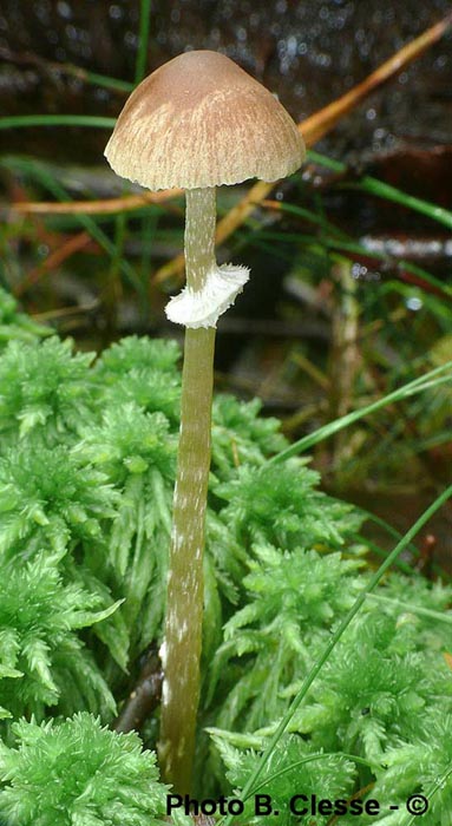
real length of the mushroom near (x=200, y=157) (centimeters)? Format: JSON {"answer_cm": 7.5}
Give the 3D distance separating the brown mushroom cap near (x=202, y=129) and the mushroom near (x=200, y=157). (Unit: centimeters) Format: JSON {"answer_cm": 0.3}
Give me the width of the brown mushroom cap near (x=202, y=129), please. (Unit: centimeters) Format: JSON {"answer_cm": 1.8}
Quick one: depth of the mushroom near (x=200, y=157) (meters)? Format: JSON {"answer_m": 0.123}
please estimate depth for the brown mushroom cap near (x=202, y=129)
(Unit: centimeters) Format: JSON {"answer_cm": 12.4}
